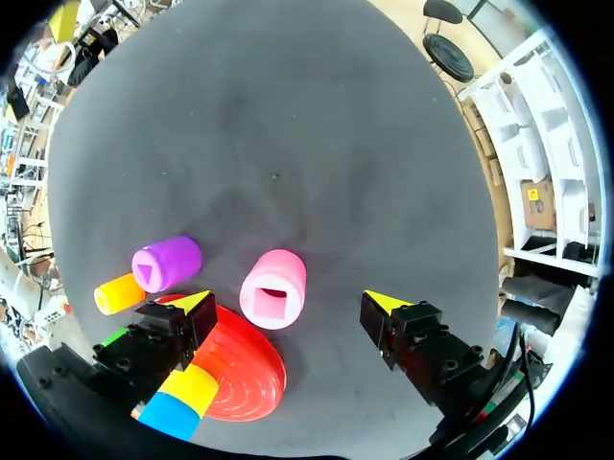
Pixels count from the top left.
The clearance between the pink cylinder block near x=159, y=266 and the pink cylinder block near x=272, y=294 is 2.0in.
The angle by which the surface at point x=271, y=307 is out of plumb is 69°.
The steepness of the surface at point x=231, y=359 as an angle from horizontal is 4°.
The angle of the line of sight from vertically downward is 4°.
